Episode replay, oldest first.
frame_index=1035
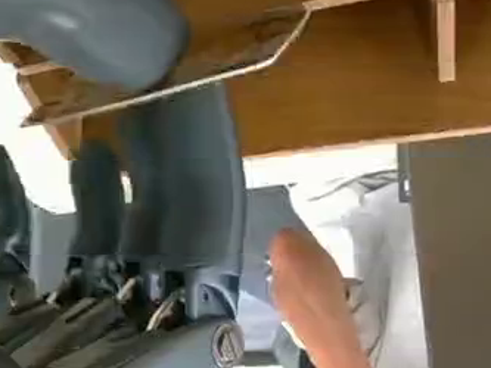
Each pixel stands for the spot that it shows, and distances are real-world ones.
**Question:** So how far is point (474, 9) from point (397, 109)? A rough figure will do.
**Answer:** Roughly 0.03 meters.

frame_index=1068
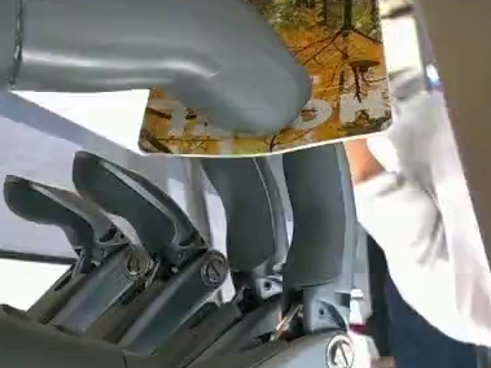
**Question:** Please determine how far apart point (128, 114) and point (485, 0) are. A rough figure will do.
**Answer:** Roughly 0.36 meters.

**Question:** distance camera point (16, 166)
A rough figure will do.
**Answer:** Roughly 2.44 meters.

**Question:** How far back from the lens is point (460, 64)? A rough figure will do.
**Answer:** Roughly 0.30 meters.

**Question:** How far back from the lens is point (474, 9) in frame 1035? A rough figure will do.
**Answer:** Roughly 0.16 meters.

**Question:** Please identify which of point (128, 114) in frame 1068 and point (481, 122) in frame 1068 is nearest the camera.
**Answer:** Point (481, 122) in frame 1068.

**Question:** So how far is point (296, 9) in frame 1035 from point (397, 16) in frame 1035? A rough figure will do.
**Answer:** Roughly 0.04 meters.

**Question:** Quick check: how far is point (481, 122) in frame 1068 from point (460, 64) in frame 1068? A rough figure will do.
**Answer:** Roughly 0.04 meters.

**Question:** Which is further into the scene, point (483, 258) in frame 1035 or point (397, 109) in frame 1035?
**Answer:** Point (483, 258) in frame 1035.

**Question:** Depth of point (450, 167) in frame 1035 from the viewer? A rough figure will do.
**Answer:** Roughly 0.29 meters.

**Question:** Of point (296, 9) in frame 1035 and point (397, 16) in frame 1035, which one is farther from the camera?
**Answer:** Point (397, 16) in frame 1035.

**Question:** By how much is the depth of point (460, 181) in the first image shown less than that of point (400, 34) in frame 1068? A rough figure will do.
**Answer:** 0.20 meters.

